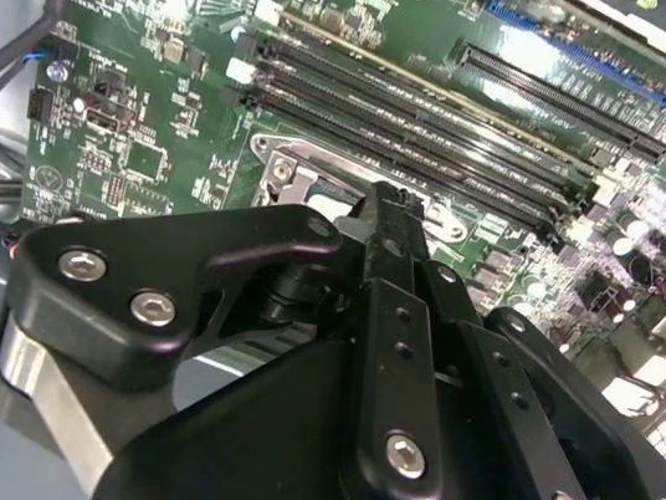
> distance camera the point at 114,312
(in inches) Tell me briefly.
The point at 114,312 lies at roughly 2.6 inches from the camera.
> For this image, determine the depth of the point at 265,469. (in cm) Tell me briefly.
The point at 265,469 lies at roughly 6.1 centimetres from the camera.
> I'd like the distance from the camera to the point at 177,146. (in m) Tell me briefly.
Relative to the camera, the point at 177,146 sits at a depth of 0.215 metres.
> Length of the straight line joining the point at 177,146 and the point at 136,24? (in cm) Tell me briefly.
Going straight from the point at 177,146 to the point at 136,24 covers 4.9 centimetres.
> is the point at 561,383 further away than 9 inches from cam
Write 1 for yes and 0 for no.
0
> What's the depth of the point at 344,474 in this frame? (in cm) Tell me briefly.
The estimated depth of the point at 344,474 from the camera is 6.2 centimetres.
